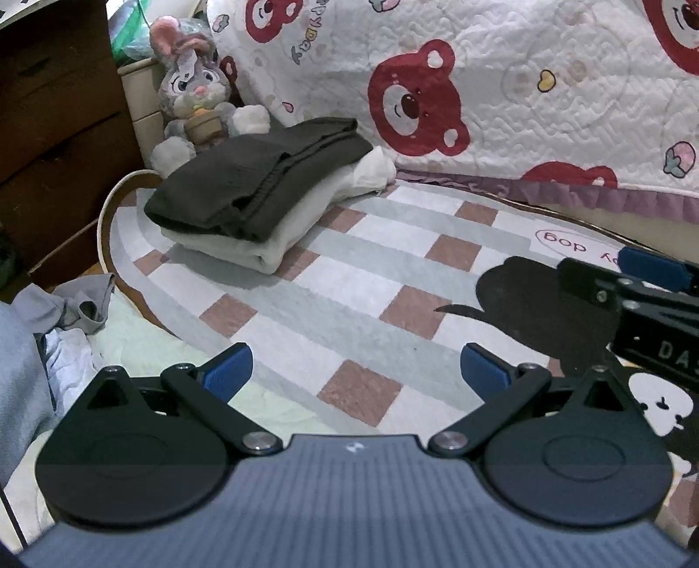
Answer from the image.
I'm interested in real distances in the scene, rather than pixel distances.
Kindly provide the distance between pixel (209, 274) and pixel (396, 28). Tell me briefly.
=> They're about 596 mm apart.
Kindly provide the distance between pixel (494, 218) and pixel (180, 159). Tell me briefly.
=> They're about 694 mm apart.
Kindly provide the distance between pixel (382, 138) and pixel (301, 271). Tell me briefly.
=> They're about 405 mm apart.
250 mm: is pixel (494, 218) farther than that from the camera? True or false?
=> True
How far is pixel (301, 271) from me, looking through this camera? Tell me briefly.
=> Close to 452 mm.
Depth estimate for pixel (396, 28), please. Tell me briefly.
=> It's roughly 513 mm from the lens.
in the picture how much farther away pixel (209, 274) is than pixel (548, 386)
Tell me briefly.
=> About 382 mm further away.
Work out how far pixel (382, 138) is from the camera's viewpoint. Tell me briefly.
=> Pixel (382, 138) sits about 680 mm away.
